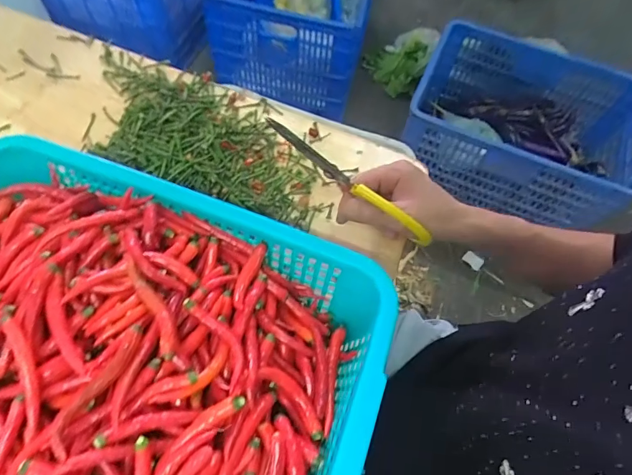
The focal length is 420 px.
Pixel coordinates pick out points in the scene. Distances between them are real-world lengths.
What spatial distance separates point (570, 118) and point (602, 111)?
0.084 metres

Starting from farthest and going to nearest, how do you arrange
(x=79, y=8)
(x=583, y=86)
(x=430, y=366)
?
(x=79, y=8)
(x=583, y=86)
(x=430, y=366)

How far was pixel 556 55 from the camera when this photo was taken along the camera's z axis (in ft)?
4.215

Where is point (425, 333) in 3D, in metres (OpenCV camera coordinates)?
(0.153, 0.134, 0.601)

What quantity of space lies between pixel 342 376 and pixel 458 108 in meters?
1.254

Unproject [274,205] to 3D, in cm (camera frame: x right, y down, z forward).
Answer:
(-4.7, -3.6, 47.9)

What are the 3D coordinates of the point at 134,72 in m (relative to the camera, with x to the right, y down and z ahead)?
(-0.246, -0.223, 0.566)

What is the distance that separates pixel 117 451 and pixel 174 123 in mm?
369

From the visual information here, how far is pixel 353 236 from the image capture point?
47.4 cm

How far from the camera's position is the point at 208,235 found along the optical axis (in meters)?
0.357

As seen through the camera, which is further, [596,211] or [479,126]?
[479,126]

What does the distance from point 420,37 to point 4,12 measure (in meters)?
1.526

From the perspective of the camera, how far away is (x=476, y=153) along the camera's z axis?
1.118 m

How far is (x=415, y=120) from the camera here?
3.629ft

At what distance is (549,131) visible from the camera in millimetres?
1327

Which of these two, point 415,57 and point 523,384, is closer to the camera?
point 523,384

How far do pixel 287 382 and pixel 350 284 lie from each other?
0.093 m

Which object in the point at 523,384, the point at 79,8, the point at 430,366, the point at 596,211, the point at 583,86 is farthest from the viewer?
the point at 79,8

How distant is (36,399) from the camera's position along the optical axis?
0.265m

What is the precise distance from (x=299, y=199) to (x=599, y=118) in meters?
1.170

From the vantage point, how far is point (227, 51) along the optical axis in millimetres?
1379

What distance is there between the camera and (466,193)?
4.126 ft
